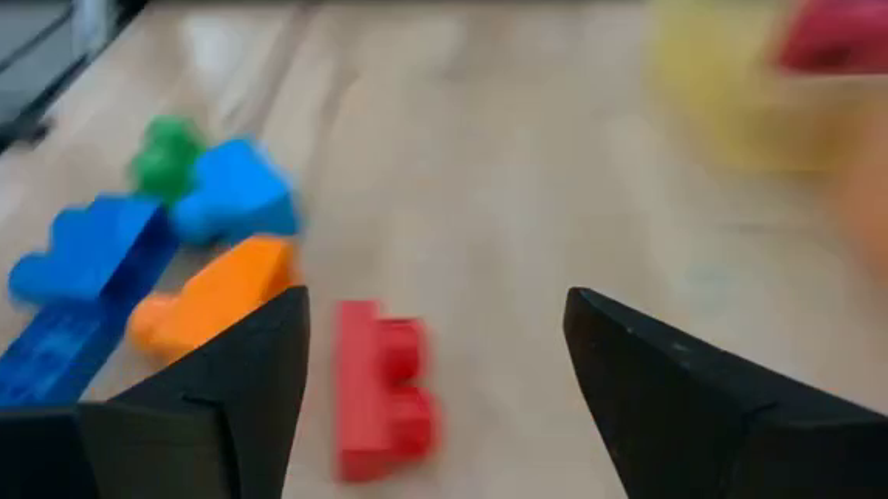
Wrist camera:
the red die seen at (x=834, y=19) alignment move from the gripper axis: right: 9.0in, up: 2.5in
depth at the red die seen at (x=834, y=19): 10.7in
the red brick seen at (x=385, y=391) in-plane end effector correction: left: 0.6in, down: 2.7in
